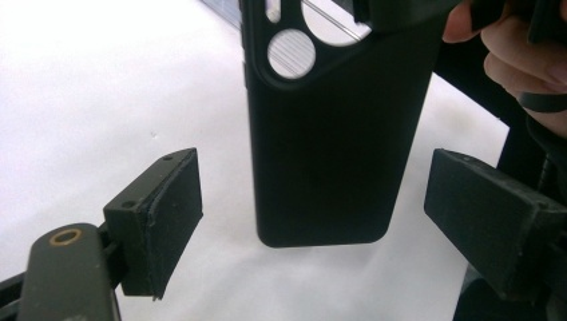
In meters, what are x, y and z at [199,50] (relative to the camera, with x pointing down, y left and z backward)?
(-0.112, 0.084, -0.292)

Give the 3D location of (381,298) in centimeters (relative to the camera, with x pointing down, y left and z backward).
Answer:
(9.5, -6.8, -19.9)

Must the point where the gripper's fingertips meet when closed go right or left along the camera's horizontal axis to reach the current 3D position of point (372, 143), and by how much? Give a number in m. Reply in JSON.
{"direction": "right", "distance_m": 0.030}

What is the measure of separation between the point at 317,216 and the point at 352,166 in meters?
0.034

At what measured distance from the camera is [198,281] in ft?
0.548

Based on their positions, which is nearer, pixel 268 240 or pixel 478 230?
pixel 478 230

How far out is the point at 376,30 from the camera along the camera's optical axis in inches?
3.77

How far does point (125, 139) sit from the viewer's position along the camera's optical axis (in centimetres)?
20.5

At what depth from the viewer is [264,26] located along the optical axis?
0.100 metres

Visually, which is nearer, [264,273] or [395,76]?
[395,76]

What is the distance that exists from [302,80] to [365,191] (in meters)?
0.067

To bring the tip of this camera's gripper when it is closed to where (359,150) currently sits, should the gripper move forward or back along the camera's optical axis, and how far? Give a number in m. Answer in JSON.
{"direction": "forward", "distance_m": 0.020}

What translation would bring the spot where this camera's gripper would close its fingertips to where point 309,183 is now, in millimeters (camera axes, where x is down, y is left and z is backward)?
(9, -3, -28)

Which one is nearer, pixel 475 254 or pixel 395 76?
pixel 475 254

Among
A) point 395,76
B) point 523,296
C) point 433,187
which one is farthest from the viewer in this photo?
point 395,76

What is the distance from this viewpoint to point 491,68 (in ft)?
0.530

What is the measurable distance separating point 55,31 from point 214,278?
0.245 metres

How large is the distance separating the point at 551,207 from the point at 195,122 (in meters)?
0.221

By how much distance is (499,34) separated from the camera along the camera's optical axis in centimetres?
14.6

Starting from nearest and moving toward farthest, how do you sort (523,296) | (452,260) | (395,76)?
1. (523,296)
2. (395,76)
3. (452,260)

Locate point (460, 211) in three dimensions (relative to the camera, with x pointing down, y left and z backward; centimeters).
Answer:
(1.4, -4.7, -7.7)

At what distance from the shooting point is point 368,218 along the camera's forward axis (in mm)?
157

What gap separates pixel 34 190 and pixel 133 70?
0.410 feet

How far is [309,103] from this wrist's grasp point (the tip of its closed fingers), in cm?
2.5

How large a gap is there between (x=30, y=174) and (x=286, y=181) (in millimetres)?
155

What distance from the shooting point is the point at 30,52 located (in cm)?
22.1

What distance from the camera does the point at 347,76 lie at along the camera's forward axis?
112mm
